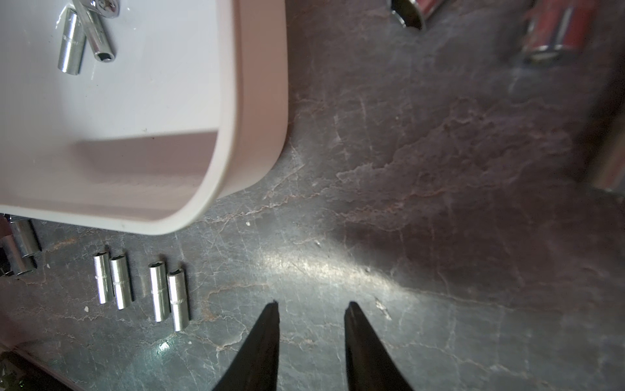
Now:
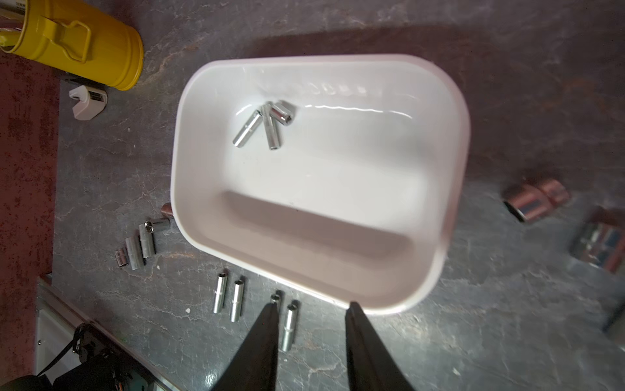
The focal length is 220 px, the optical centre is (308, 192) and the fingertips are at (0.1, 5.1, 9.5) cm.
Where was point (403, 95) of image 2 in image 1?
out of view
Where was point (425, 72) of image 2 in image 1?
out of view
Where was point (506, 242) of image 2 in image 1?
[412, 82]
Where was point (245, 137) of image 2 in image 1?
[72, 55]
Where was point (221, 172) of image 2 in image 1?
[65, 117]
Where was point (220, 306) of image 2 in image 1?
[108, 294]
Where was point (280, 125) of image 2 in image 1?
[107, 21]
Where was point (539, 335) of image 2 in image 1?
[483, 217]
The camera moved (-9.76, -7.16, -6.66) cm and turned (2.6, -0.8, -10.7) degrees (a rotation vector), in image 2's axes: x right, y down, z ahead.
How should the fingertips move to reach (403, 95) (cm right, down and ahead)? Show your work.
In image 1: out of view, so can't triangulate
Depth ≈ 17.3 cm
Right of the camera ≈ 7.5 cm
Down from the camera ≈ -7.1 cm
From the fingertips = (right, down, depth) - fingertips = (7.5, -7.1, 17.3) - (0.1, 5.1, 9.5) = (7.4, -12.2, 7.8) cm
Between the fingers? no
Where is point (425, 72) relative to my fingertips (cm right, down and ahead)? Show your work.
In image 1: out of view, so can't triangulate
Depth ≈ 13.4 cm
Right of the camera ≈ 7.1 cm
Down from the camera ≈ -6.9 cm
From the fingertips = (right, down, depth) - fingertips = (7.1, -6.9, 13.4) - (0.1, 5.1, 9.5) = (7.0, -12.0, 3.9) cm
Between the fingers? no
